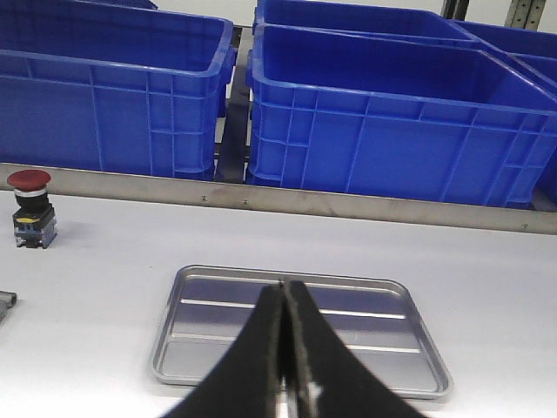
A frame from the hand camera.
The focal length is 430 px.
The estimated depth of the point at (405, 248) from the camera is 0.545 m.
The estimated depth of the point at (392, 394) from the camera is 0.067 m.
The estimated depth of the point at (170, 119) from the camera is 0.537 m.
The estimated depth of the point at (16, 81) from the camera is 0.508 m.
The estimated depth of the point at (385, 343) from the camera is 0.383 m.
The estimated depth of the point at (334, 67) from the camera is 0.814 m.
